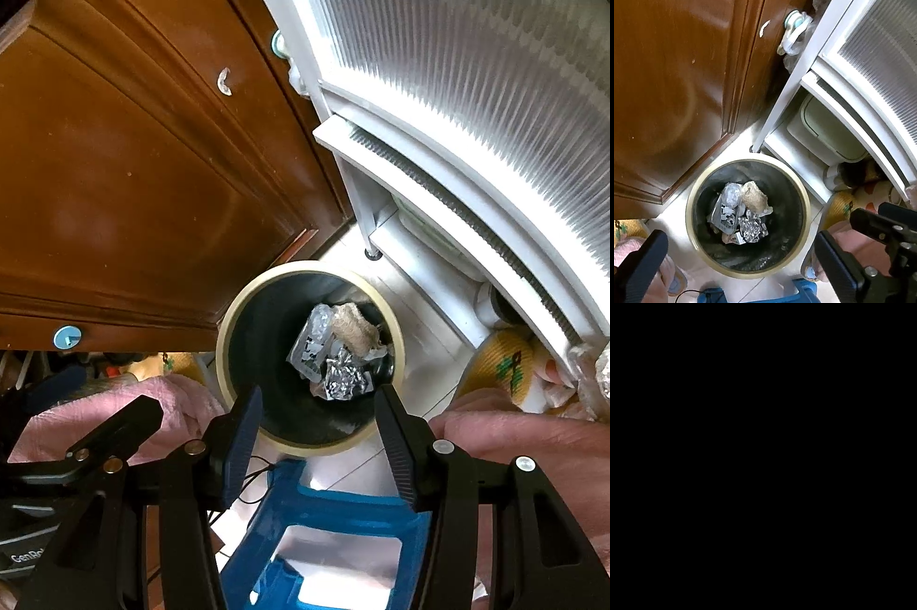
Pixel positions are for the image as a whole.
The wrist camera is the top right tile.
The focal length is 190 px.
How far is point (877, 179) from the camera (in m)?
0.42
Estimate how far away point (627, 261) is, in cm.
7.2
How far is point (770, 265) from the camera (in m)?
0.34
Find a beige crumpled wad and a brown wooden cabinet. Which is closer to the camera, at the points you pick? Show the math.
Beige crumpled wad: pixel (754, 195), depth ≈ 50.4 cm
Brown wooden cabinet: pixel (623, 92), depth ≈ 11.9 cm
Compare the depths: 11.9 < 50.4
Answer: brown wooden cabinet
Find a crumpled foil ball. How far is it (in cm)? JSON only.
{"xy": [753, 229], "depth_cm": 49.9}
